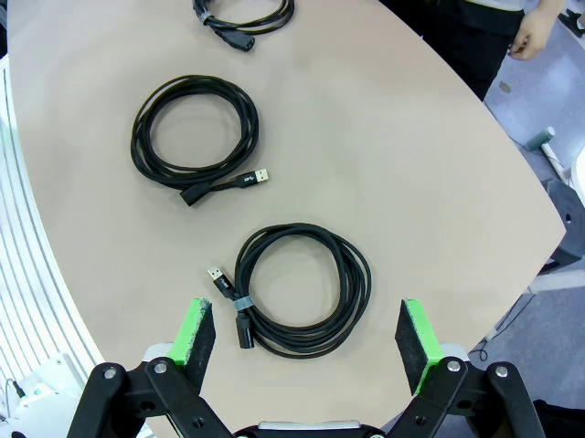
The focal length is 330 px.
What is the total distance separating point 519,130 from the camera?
1.41m

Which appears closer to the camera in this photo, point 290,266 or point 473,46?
point 290,266

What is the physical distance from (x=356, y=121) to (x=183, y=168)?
0.693 ft

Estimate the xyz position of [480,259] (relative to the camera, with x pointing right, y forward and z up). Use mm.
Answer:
(226, 354, -40)

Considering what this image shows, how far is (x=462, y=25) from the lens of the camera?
19.91 inches

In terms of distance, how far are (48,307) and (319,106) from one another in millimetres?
544

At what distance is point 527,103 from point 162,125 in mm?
1942

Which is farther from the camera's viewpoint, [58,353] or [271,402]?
[58,353]

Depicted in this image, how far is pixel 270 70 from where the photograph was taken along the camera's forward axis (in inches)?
15.60

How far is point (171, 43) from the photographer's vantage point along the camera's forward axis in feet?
1.32

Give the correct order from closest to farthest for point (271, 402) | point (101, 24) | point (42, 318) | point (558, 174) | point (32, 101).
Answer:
1. point (271, 402)
2. point (32, 101)
3. point (101, 24)
4. point (42, 318)
5. point (558, 174)

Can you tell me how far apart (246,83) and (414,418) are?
40.5cm

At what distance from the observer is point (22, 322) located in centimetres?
44.0

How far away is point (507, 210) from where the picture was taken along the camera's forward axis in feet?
1.21

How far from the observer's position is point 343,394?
0.32m

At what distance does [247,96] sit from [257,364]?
11.97 inches

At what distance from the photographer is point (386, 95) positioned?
15.58 inches

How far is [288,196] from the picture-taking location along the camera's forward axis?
36.0 centimetres

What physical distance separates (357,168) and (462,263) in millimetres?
167

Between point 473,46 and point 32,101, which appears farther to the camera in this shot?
point 473,46

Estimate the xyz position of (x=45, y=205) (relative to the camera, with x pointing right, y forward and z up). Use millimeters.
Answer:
(-323, 345, 27)

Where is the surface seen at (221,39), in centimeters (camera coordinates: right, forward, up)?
(-10.1, 40.6, 26.3)

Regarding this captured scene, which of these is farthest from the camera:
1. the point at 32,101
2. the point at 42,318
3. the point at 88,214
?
the point at 42,318
